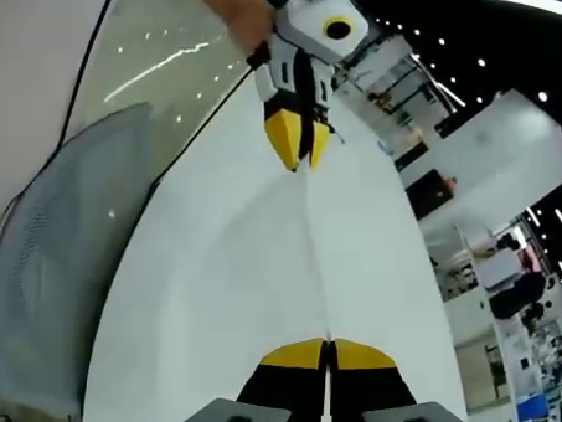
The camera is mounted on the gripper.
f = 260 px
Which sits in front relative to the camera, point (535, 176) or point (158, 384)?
point (158, 384)

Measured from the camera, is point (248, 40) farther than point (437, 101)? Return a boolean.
false

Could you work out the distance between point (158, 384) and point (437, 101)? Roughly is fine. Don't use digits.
six hundred eighty centimetres

